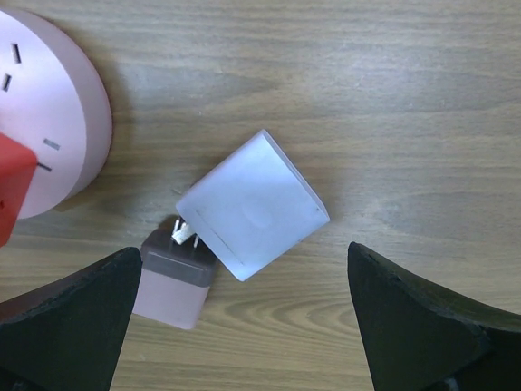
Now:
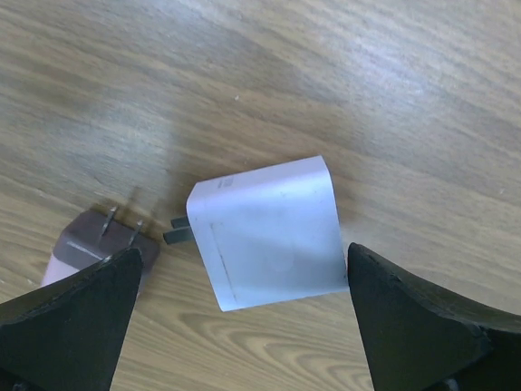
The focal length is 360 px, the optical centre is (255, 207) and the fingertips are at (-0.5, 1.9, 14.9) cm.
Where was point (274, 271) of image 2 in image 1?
[260, 229]
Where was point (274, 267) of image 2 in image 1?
[259, 226]
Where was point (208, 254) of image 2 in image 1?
[206, 236]
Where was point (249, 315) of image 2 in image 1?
[282, 289]
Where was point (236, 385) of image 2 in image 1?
[296, 362]
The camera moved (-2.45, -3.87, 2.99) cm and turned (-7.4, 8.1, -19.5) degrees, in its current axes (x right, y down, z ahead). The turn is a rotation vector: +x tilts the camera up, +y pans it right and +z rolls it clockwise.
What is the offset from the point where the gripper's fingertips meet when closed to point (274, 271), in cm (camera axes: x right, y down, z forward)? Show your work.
In image 1: (260, 229)
Lens distortion: small
Without the rotation = (260, 229) rotated by (7.4, -8.1, 19.5) degrees = (210, 175)
Shift in y = 175 - 271 = -96 px
Pixels from centre = 175 - 207 = -32 px
Depth = (focal length · move down - pixels from centre · move ahead) / shift = (360 · (-3.87) - (-32) · 2.99) / (-96) = (-1393.2 - (-95.68)) / (-96) = -1297.52 / (-96) = 13.5 cm
Right of the camera = (x - centre x) · depth / focal length = (274 - 255) · 13.5 / 360 = 0.7 cm
Down from the camera = (y - centre y) · depth / focal length = (271 - 207) · 13.5 / 360 = 2.4 cm
Offset = (right, down, depth) - fingertips = (0.7, 2.4, 13.5) - (-0.5, 1.9, 14.9) = (1.2, 0.5, -1.4) cm
Would closing now pinch that exact spot? yes
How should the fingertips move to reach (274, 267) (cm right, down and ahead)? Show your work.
In image 1: (259, 226)
Lens distortion: small
Without the rotation = (259, 226) rotated by (7.4, -8.1, 19.5) degrees = (210, 172)
Shift in y = 172 - 267 = -95 px
Pixels from centre = 172 - 207 = -35 px
Depth = (focal length · move down - pixels from centre · move ahead) / shift = (360 · (-3.87) - (-35) · 2.99) / (-95) = (-1393.2 - (-104.65)) / (-95) = -1288.55 / (-95) = 13.6 cm
Right of the camera = (x - centre x) · depth / focal length = (274 - 255) · 13.6 / 360 = 0.7 cm
Down from the camera = (y - centre y) · depth / focal length = (267 - 207) · 13.6 / 360 = 2.3 cm
Offset = (right, down, depth) - fingertips = (0.7, 2.3, 13.6) - (-0.5, 1.9, 14.9) = (1.2, 0.4, -1.3) cm
Would closing now pinch that exact spot? yes
